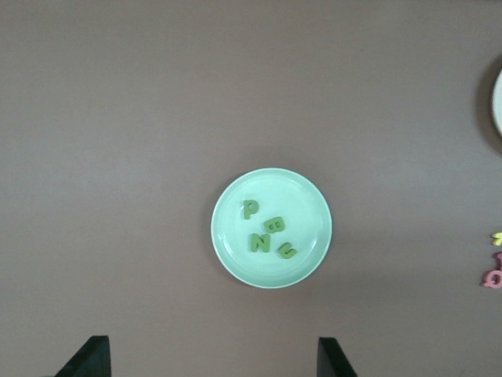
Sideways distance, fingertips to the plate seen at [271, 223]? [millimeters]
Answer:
69 mm to the right
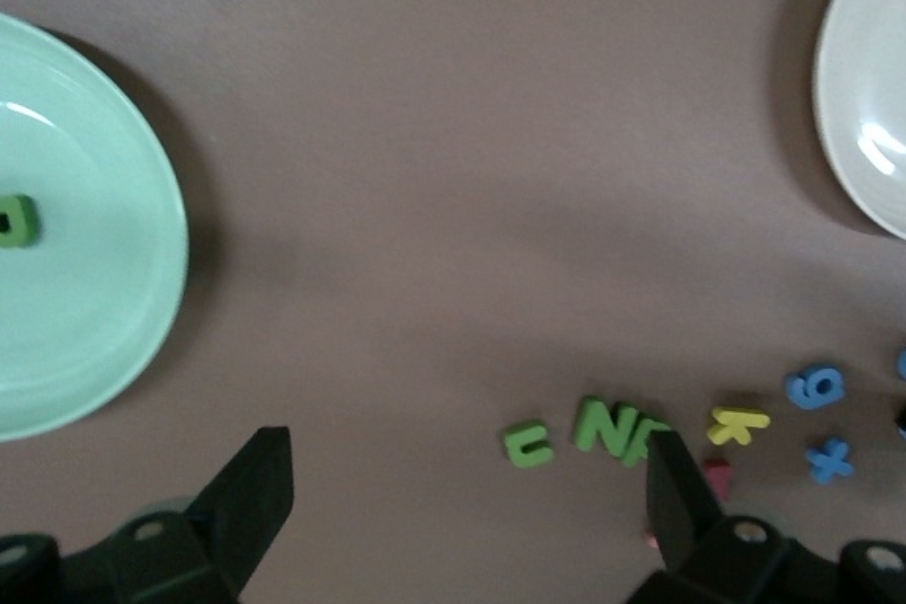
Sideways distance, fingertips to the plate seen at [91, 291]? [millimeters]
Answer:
195 mm to the left
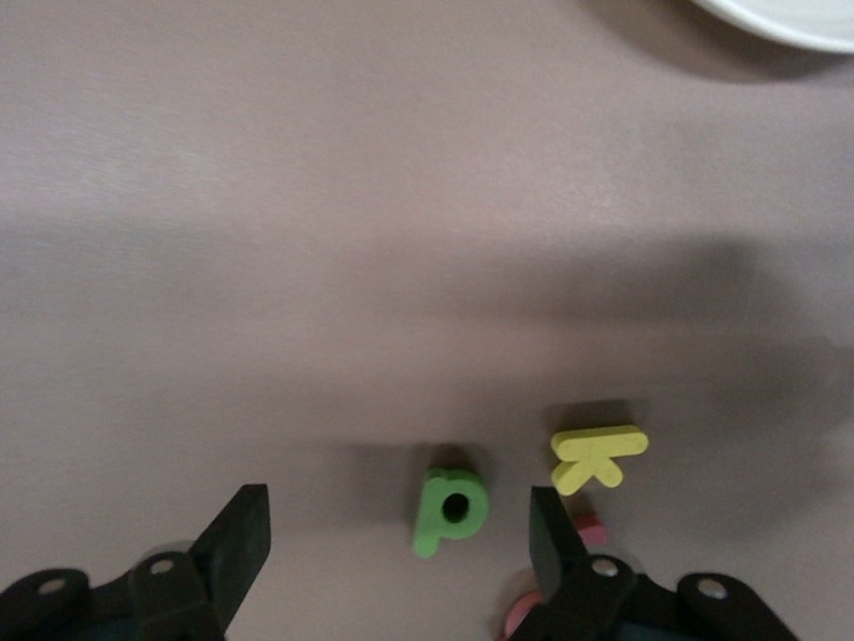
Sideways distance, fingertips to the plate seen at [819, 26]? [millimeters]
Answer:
122 mm to the right
